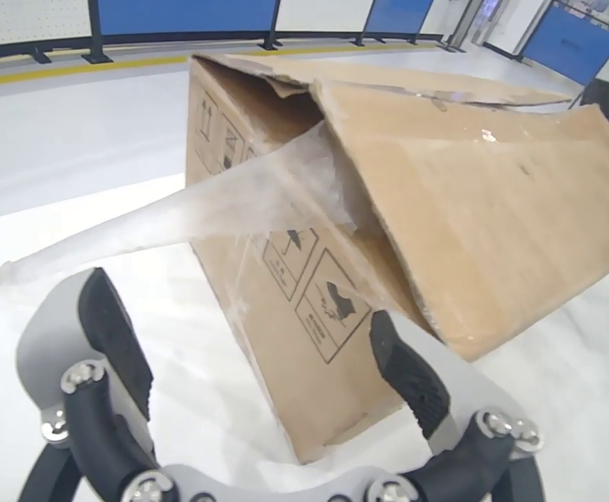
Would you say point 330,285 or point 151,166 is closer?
point 330,285

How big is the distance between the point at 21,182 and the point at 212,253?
1.237m

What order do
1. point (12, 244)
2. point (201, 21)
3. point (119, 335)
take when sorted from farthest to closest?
point (201, 21) → point (12, 244) → point (119, 335)

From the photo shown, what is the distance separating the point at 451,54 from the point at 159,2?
14.191 ft

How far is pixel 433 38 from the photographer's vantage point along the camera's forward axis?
5045 mm

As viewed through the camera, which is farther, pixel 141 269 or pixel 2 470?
pixel 141 269

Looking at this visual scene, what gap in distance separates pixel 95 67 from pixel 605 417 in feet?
8.006

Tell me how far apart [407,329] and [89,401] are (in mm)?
88

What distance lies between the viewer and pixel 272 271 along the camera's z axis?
0.619ft

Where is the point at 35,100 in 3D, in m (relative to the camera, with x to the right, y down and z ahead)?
(-1.260, -0.718, 1.439)

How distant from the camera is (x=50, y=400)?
6.8 cm

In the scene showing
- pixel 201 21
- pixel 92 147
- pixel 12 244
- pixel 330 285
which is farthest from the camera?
pixel 201 21

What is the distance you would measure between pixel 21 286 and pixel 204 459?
0.197 m

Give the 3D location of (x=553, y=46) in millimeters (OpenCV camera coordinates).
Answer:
(4355, -3599, 6143)

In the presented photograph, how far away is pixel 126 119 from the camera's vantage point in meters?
1.522

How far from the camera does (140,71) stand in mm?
1918

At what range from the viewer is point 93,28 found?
1787 millimetres

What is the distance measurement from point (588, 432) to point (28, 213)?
1.851ft

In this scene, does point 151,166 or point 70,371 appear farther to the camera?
point 151,166

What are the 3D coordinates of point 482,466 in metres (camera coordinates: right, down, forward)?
(0.038, 0.046, 0.069)

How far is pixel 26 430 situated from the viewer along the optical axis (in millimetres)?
173

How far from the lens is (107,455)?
0.196 ft

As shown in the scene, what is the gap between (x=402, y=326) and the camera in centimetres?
10.4
